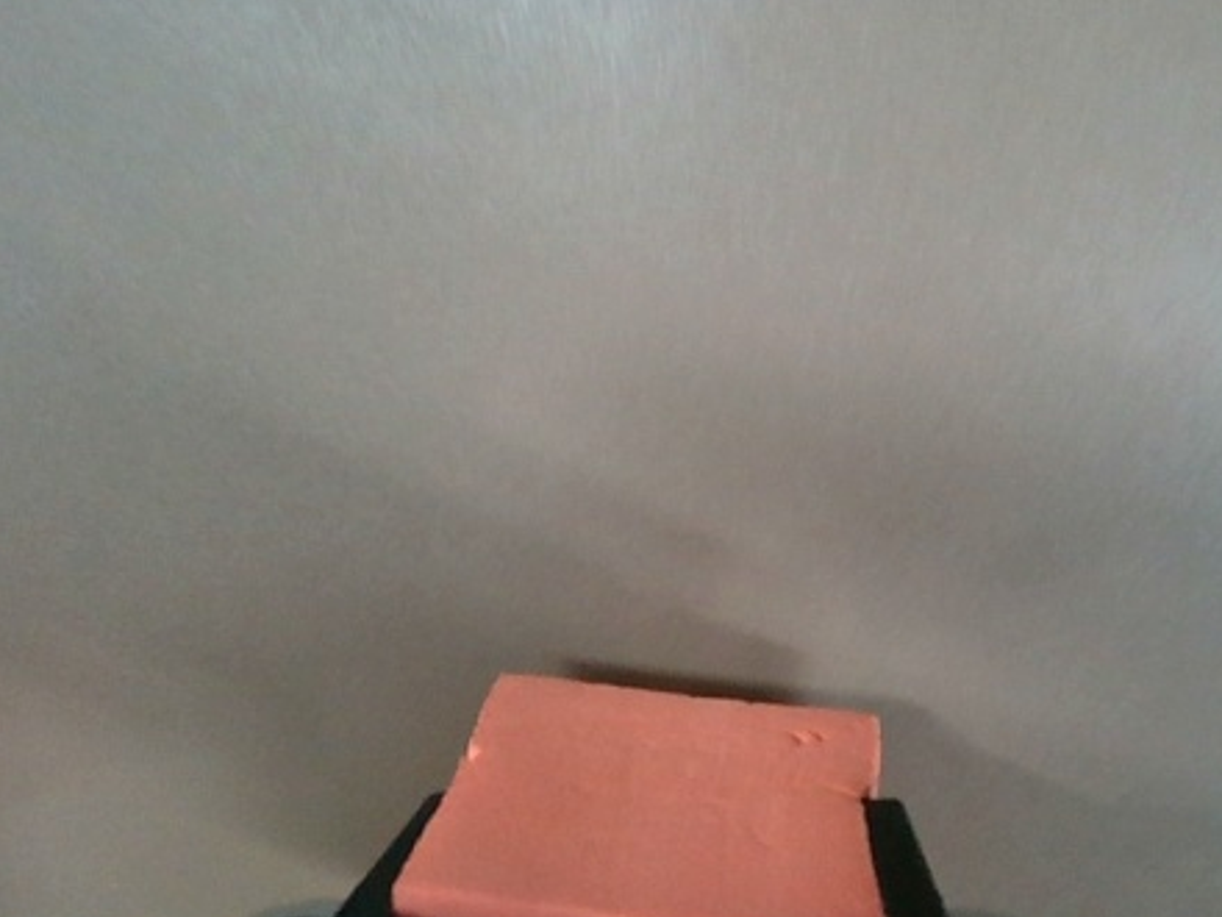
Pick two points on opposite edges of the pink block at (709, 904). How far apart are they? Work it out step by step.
Actual span ≈ 5.7 cm
Endpoints: (395, 904), (879, 904)
Span in the image = 879 - 395 = 484 px
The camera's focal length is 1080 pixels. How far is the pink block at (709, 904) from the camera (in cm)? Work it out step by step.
Depth = focal length × actual span / span in the image = 1080 × 5.7 / 484 = 12.7 cm
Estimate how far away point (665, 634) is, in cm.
19.3
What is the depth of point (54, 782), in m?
0.209
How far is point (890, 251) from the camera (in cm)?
17.4
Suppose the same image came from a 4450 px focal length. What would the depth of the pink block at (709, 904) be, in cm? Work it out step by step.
Depth = focal length × actual span / span in the image = 4450 × 5.7 / 484 = 52.4 cm
